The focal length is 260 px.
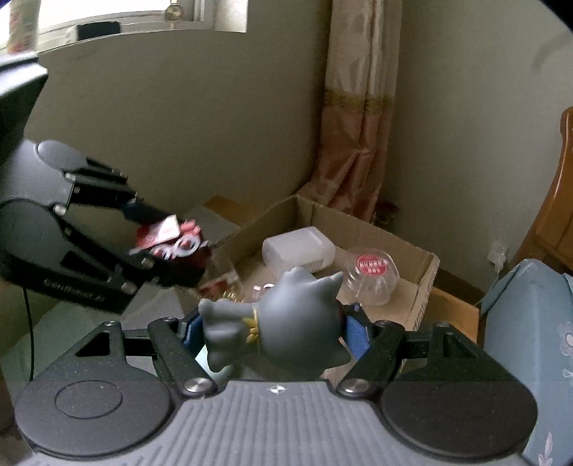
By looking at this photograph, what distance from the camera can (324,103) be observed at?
77.0 centimetres

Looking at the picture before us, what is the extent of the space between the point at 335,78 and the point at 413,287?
2.136 feet

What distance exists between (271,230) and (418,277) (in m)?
0.237

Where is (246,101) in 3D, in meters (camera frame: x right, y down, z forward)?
(-0.075, -0.338, 0.559)

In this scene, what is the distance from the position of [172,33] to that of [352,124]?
1.940 ft

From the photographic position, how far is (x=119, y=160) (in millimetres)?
376

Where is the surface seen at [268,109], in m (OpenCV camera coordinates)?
(-0.027, -0.356, 0.633)

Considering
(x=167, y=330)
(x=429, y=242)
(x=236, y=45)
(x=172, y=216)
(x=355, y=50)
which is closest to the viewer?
(x=167, y=330)

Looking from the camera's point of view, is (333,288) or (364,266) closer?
(333,288)

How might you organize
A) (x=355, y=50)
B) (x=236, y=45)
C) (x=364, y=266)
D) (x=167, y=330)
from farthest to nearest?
1. (x=355, y=50)
2. (x=236, y=45)
3. (x=364, y=266)
4. (x=167, y=330)

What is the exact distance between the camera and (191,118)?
46.1 cm

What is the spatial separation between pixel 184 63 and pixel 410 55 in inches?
34.33

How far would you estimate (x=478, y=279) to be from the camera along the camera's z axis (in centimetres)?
102.4

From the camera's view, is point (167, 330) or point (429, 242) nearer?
point (167, 330)

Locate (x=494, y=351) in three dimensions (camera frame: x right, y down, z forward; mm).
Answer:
(688, 334, 597)

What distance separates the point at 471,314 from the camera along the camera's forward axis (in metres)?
0.341

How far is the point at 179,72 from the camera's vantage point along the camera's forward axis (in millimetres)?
384

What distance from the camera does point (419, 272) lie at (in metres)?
0.360

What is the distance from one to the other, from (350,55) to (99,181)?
0.752m

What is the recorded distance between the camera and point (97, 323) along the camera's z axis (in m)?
0.300

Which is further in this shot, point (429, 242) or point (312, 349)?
point (429, 242)

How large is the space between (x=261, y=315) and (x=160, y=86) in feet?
1.451

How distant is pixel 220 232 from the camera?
0.459 meters
